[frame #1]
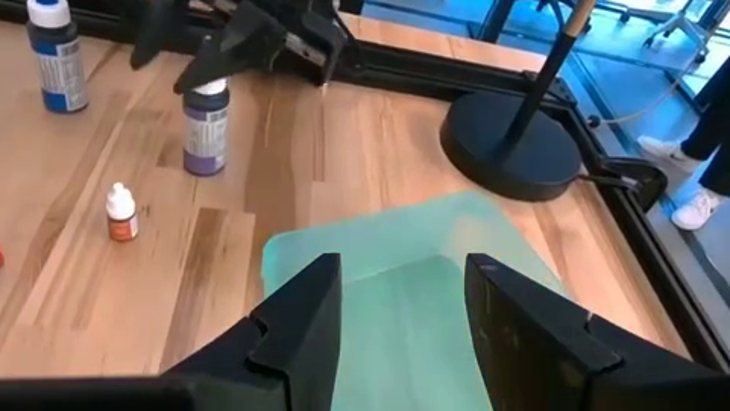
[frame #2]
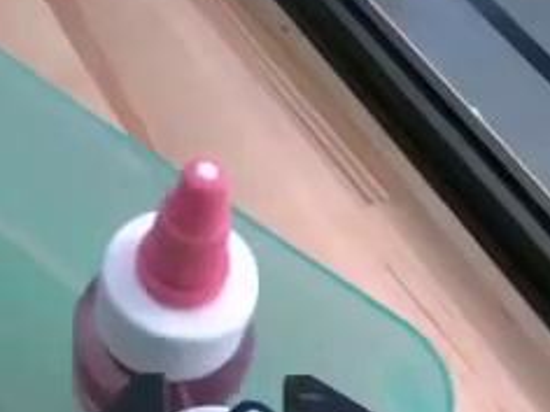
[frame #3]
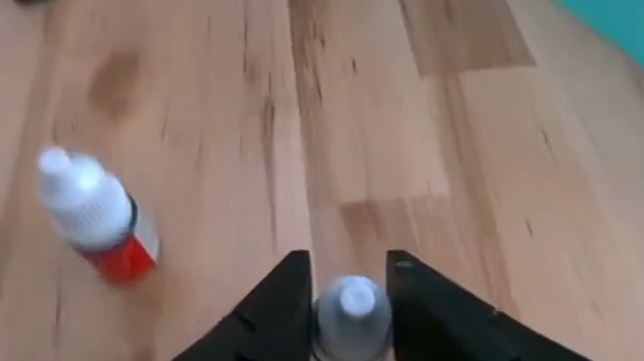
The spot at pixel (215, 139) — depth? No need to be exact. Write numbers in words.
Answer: one hundred sixty-three millimetres
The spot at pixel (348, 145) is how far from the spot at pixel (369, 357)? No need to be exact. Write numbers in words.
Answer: eighty-one millimetres
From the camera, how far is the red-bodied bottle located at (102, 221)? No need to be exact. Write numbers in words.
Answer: one hundred eleven millimetres
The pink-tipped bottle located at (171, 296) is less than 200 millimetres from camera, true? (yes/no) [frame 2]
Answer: yes
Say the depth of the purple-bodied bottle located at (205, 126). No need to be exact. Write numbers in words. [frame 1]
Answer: three hundred seventy-seven millimetres
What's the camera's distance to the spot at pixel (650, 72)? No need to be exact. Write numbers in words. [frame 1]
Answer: three thousand two hundred twenty-five millimetres
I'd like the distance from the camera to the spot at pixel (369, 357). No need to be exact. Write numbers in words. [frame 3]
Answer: ninety-five millimetres
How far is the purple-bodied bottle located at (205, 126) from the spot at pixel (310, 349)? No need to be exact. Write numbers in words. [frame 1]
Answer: three hundred thirty-six millimetres
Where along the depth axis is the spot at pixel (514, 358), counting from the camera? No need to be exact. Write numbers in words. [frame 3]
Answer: sixty-one millimetres
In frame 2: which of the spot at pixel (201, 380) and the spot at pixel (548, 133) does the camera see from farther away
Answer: the spot at pixel (548, 133)
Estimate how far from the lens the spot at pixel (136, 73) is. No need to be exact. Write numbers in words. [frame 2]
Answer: two hundred ninety-two millimetres
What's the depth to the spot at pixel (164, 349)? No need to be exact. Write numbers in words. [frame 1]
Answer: three hundred five millimetres
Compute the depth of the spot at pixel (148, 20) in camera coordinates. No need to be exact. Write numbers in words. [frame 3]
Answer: one hundred ninety-four millimetres
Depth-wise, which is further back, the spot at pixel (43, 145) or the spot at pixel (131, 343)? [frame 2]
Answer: the spot at pixel (43, 145)
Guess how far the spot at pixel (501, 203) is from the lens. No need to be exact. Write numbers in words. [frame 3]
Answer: one hundred fifty-one millimetres
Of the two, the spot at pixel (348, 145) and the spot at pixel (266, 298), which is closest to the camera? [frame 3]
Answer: the spot at pixel (266, 298)
